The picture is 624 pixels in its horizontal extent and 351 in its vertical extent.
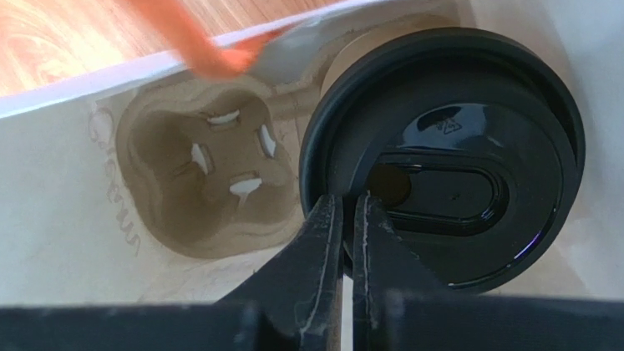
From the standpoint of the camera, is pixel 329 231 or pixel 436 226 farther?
pixel 436 226

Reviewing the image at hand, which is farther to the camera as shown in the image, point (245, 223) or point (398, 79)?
point (245, 223)

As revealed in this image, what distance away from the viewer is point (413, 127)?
0.481 feet

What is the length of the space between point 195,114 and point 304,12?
0.300 ft

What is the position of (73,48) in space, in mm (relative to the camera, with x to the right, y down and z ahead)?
(-149, -80, 342)

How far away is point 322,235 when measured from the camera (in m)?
0.110

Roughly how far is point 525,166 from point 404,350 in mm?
126

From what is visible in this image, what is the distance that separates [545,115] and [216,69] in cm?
21.7

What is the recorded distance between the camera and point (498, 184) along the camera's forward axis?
15.1 cm

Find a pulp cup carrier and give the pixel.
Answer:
(199,166)

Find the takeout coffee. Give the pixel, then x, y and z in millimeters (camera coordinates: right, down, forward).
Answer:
[443, 157], at (37, -5, 150)

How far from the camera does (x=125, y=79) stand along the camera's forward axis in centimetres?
33.8

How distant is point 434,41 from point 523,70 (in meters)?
0.027

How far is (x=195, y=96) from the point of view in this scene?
33.2 centimetres

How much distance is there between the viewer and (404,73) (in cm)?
14.7

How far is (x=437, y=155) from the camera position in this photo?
0.490 ft

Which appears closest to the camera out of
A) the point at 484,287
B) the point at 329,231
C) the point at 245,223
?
the point at 329,231

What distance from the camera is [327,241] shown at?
10.6cm

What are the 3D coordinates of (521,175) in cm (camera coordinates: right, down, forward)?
(5.9, 0.0, 14.8)
